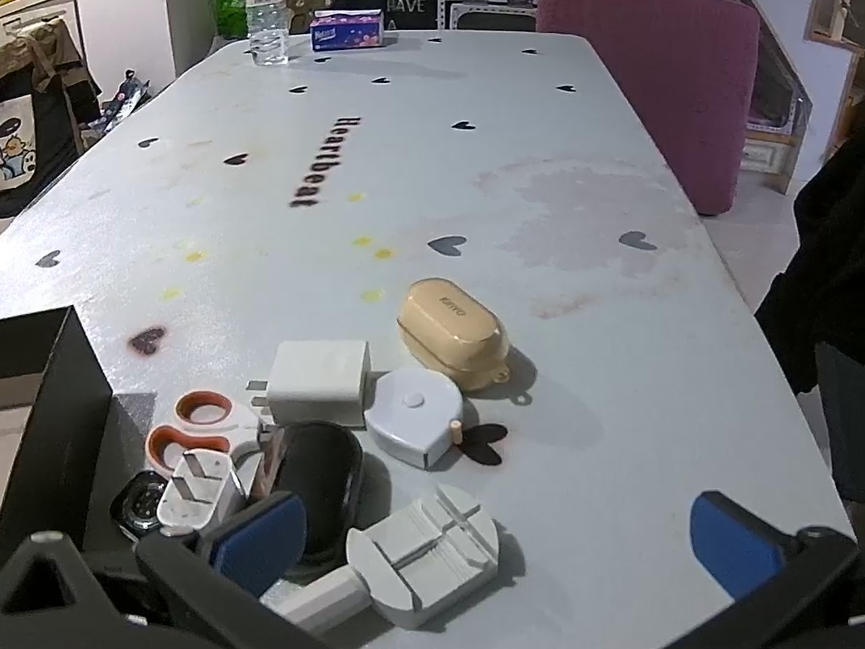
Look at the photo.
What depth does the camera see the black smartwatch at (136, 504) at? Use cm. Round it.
The camera is 25 centimeters from the black smartwatch at (136, 504).

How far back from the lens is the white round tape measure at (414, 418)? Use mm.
It's about 303 millimeters away.

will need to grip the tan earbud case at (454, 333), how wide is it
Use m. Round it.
Just about 0.05 meters.

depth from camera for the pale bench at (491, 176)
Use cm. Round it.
I'd say 55 centimeters.

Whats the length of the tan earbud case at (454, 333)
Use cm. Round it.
Best guess, 8 centimeters.

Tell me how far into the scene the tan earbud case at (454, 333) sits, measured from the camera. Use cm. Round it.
The camera is 32 centimeters from the tan earbud case at (454, 333).

